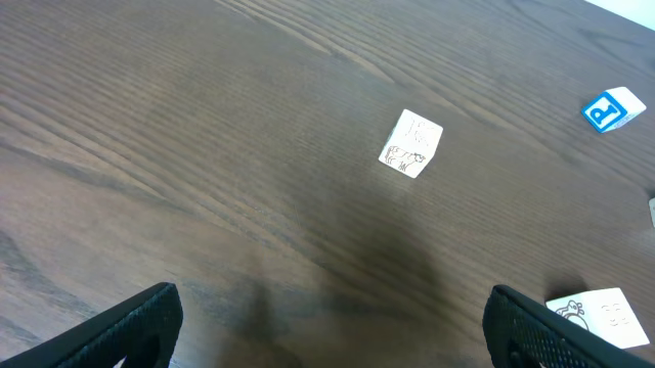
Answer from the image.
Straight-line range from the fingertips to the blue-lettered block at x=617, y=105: 34.9 centimeters.
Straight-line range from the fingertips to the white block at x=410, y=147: 14.5 centimeters.
